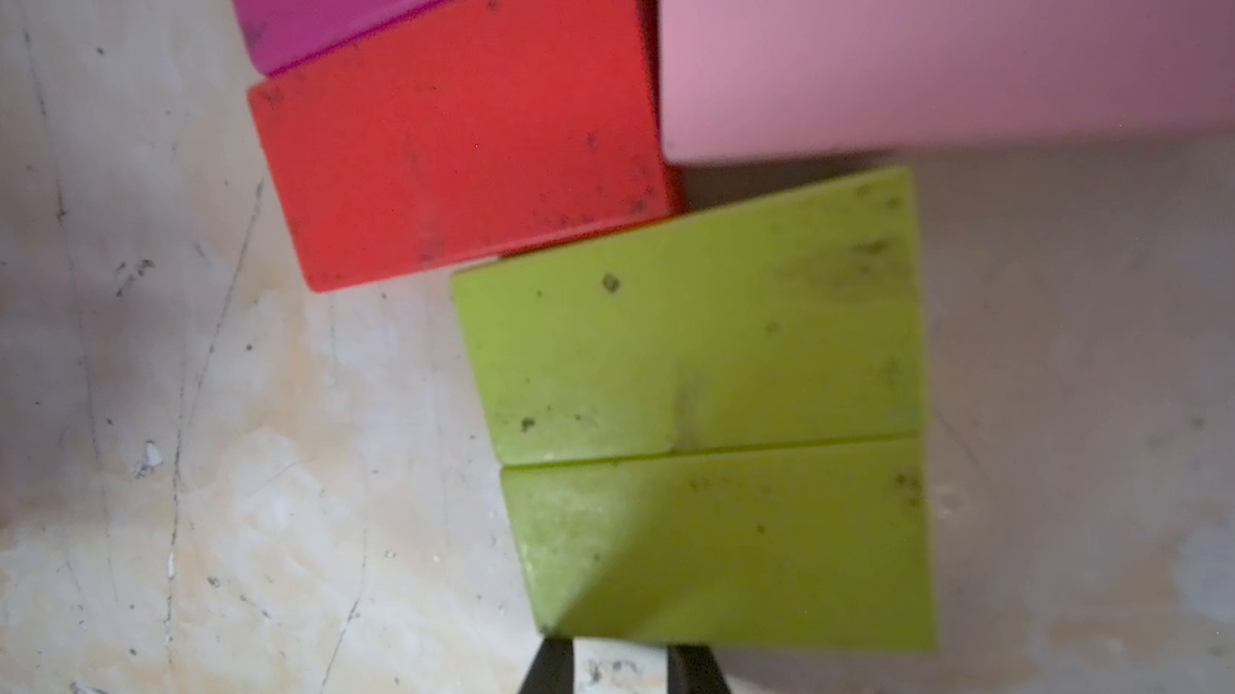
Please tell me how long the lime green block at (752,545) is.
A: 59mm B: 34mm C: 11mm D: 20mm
A
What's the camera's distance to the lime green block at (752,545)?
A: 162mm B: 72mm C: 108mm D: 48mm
B
